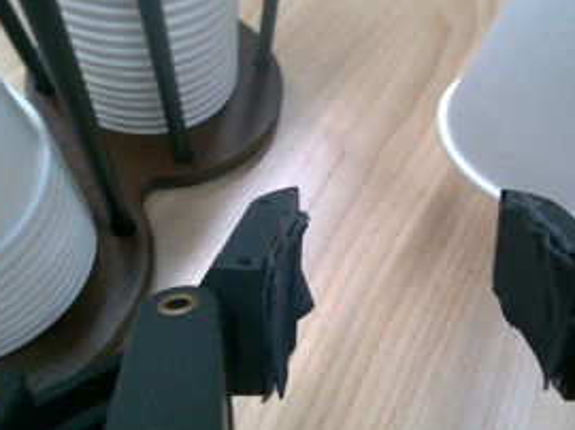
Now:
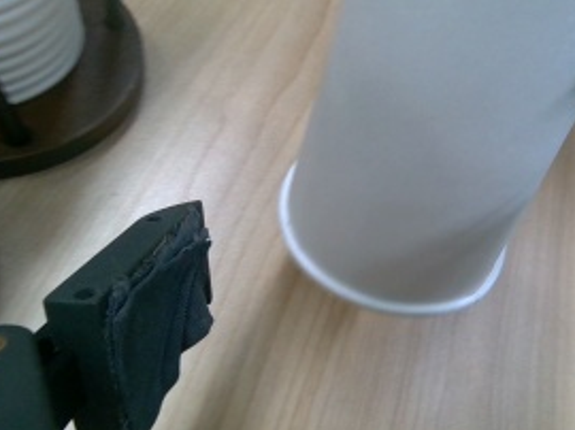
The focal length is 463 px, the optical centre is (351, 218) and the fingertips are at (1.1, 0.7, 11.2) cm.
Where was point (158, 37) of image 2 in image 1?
[293, 77]
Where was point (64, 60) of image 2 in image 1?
[224, 94]
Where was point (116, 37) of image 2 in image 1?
[262, 77]
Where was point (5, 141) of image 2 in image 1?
[175, 159]
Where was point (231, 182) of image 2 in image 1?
[346, 208]
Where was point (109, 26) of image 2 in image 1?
[257, 67]
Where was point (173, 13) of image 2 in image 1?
[306, 57]
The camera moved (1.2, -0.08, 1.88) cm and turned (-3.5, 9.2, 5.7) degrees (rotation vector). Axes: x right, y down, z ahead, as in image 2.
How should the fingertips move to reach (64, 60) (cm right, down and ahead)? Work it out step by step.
Same point in image 1: (224, 94)
Lens distortion: small
With the camera's turn undone = (224, 94) rotated by (3.5, -9.2, -5.7) degrees = (122, 73)
Parallax in x = 122 - 64 = 58 px
Pixels from centre = 122 - 351 = -229 px
Depth = (focal length * move right - pixels from centre * move ahead) / parallax = (463 * 1.2 - (-229) * 1.88) / 58 = (555.6 - (-430.52)) / 58 = 986.12 / 58 = 17.0 cm
Right of the camera = (x - centre x) * depth / focal length = (64 - 351) * 17.0 / 463 = -10.5 cm
Down from the camera = (y - centre y) * depth / focal length = (60 - 218) * 17.0 / 463 = -5.8 cm
From the fingertips = (right, down, depth) - fingertips = (-10.5, -5.8, 17.0) - (1.1, 0.7, 11.2) = (-11.6, -6.5, 5.8) cm
Would the fingertips close on that exact spot? no
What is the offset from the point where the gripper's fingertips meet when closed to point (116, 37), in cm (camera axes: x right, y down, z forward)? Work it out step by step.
Same point in image 1: (262, 77)
Lens distortion: small
With the camera's turn undone = (262, 77) rotated by (3.5, -9.2, -5.7) degrees = (163, 52)
Parallax in x = 163 - 116 = 47 px
Pixels from centre = 163 - 351 = -188 px
Depth = (focal length * move right - pixels from centre * move ahead) / parallax = (463 * 1.2 - (-188) * 1.88) / 47 = (555.6 - (-353.44)) / 47 = 909.04 / 47 = 19.3 cm
Right of the camera = (x - centre x) * depth / focal length = (116 - 351) * 19.3 / 463 = -9.8 cm
Down from the camera = (y - centre y) * depth / focal length = (37 - 218) * 19.3 / 463 = -7.5 cm
From the fingertips = (right, down, depth) - fingertips = (-9.8, -7.5, 19.3) - (1.1, 0.7, 11.2) = (-10.9, -8.2, 8.1) cm
Would the fingertips close on that exact spot? no
